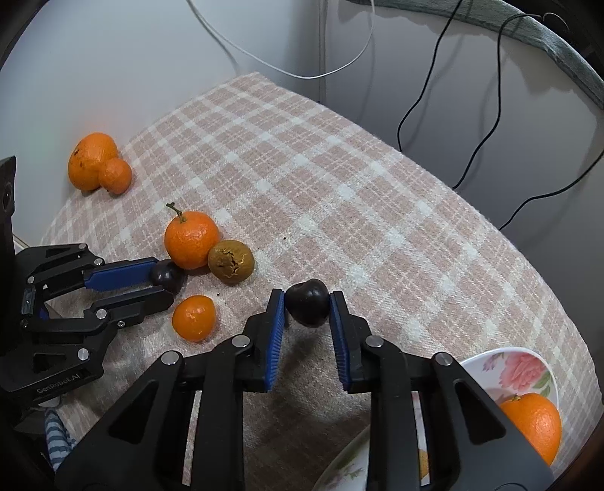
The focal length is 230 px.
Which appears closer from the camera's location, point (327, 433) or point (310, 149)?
point (327, 433)

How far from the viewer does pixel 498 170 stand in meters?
0.25

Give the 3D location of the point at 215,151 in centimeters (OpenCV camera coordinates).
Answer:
(-8.4, -8.2, 19.5)

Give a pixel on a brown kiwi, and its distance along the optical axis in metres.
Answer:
(231,261), 0.122 metres

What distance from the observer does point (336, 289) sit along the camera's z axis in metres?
0.13

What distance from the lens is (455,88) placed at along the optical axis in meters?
0.22

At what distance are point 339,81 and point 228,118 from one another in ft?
0.92

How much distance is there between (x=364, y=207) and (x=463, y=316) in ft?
0.34

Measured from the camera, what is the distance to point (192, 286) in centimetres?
13.8

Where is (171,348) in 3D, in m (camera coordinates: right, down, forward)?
(-0.084, 0.070, 0.117)

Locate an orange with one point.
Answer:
(536, 423)

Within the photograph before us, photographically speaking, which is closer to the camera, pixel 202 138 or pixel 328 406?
pixel 328 406

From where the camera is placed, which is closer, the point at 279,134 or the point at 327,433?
the point at 327,433

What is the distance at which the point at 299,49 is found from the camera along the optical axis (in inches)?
12.32

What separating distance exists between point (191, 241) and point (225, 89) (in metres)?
0.25

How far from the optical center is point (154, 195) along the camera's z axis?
17.5 cm

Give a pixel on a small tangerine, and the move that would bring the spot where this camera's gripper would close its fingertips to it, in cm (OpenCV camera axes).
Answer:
(194, 317), offset (-6.1, 0.6, -1.9)

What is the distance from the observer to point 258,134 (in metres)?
0.20

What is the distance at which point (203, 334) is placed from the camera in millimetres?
113

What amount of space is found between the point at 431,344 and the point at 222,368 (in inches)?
4.64

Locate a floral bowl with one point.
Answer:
(502,363)
